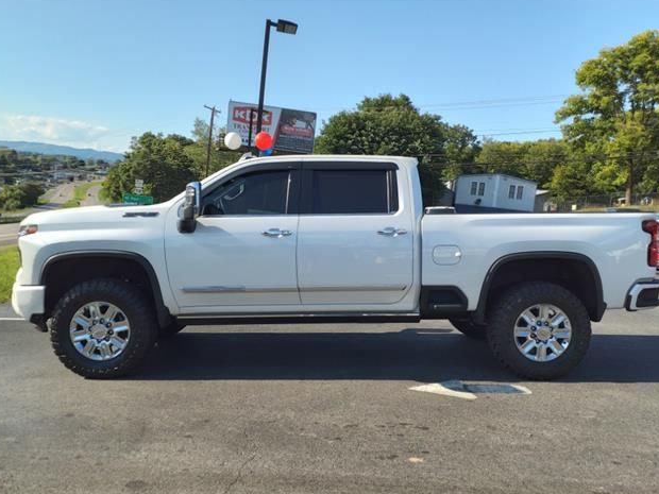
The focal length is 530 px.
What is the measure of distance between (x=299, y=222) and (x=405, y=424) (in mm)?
1909

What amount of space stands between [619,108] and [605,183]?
808 cm

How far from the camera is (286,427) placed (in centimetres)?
374

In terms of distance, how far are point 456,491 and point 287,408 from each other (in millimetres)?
1566

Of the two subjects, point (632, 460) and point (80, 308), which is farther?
point (80, 308)

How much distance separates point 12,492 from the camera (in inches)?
117

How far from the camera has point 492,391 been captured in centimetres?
442

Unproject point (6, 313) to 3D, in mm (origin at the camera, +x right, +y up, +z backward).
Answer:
(-4970, -1031, -8134)

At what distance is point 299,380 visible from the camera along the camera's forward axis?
186 inches

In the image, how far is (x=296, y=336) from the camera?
6.36 m

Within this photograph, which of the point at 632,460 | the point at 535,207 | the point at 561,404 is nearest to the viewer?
the point at 632,460

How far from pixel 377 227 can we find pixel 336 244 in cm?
39

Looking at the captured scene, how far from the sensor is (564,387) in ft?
14.8

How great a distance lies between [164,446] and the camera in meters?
3.49

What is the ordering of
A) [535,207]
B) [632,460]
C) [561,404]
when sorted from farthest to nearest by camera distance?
[535,207] > [561,404] > [632,460]

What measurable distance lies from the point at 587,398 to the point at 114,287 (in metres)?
4.11

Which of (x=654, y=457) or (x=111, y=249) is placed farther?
(x=111, y=249)

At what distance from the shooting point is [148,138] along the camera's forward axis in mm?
51234

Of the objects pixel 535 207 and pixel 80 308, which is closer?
pixel 80 308

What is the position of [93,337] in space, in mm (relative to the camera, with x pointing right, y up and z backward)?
(-2109, -805, -4707)

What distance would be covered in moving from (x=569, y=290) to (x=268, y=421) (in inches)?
118

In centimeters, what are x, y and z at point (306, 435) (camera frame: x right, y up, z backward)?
(-16, -129, -362)

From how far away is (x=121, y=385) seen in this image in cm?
464
